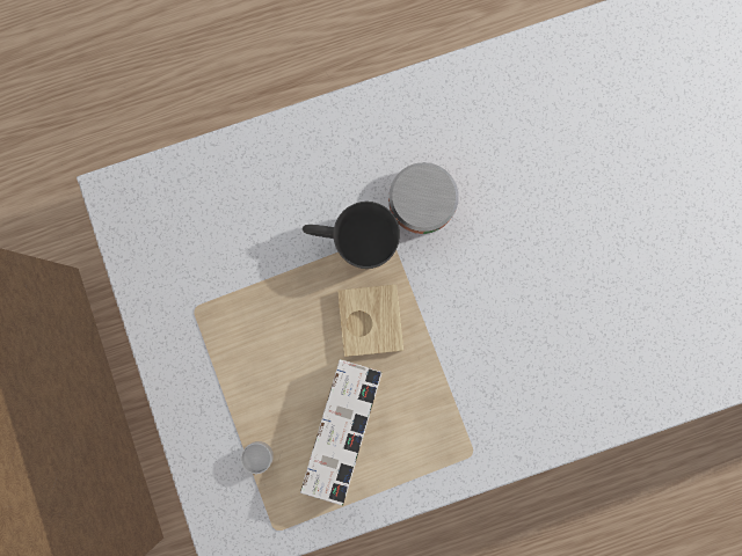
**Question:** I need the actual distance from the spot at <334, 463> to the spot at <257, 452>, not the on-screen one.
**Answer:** 10.3 cm.

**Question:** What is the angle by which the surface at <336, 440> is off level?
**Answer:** 0°.

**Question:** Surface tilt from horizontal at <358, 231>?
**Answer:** 0°.

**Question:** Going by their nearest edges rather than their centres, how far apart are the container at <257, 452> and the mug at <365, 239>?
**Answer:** 24.0 cm.

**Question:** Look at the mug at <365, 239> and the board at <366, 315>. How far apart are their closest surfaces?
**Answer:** 2.2 cm.

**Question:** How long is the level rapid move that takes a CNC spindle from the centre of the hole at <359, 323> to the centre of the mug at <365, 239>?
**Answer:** 10.5 cm.

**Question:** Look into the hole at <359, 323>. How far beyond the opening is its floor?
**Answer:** 0.9 cm.

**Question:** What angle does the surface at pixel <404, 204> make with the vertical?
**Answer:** 90°.

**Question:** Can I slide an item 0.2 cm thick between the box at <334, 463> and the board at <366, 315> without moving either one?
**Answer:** Yes.

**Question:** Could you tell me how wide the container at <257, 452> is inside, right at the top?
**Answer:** 3.4 cm.

